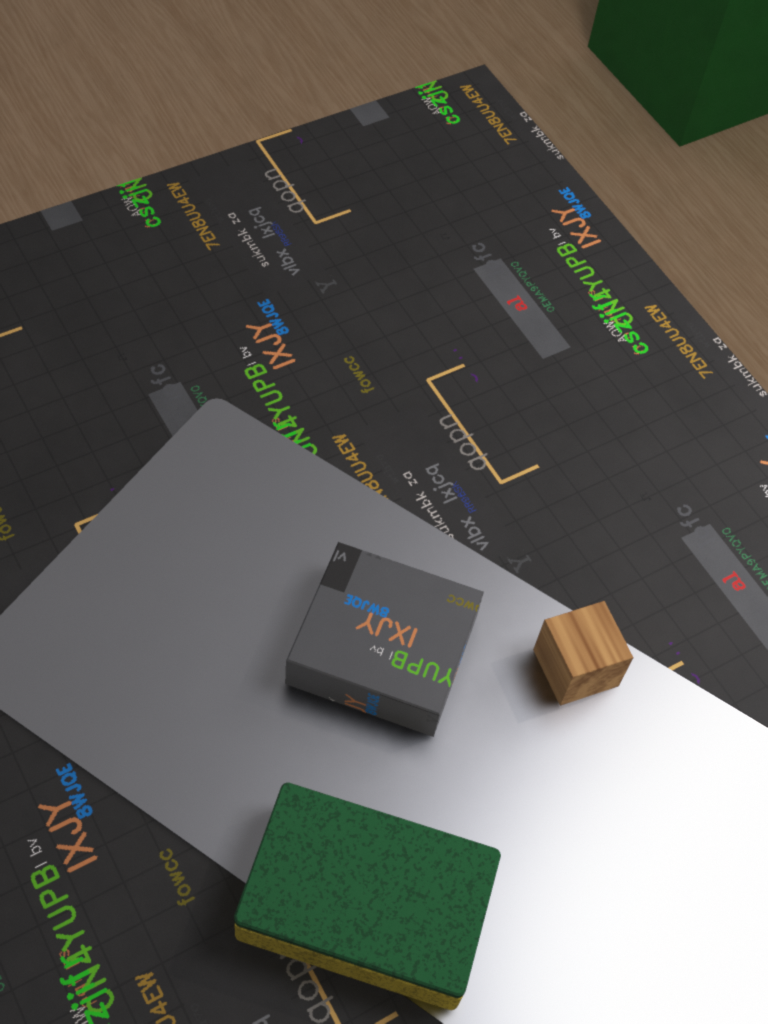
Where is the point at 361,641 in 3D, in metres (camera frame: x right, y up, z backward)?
(-0.011, -0.064, -0.684)

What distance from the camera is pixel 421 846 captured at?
0.629 m

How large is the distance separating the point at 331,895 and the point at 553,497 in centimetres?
26.9

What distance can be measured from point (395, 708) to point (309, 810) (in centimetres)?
7.2

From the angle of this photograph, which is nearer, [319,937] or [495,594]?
[319,937]

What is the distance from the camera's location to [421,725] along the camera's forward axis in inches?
26.90

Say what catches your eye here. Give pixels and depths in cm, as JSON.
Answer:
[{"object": "cube", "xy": [582, 653], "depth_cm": 68.4}]

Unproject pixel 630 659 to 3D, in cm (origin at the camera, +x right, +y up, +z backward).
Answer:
(12.3, -7.3, -68.5)

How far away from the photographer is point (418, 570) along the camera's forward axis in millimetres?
709

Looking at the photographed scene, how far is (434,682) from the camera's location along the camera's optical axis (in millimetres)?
675

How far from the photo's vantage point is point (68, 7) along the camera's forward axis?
223.4 centimetres

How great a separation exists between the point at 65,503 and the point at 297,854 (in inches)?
9.59

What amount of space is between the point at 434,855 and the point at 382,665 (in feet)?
0.323

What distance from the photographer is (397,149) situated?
915 mm

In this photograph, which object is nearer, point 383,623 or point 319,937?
point 319,937

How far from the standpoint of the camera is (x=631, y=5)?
6.996 ft

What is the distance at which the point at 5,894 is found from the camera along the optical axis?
63.3cm

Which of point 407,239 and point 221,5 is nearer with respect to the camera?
point 407,239
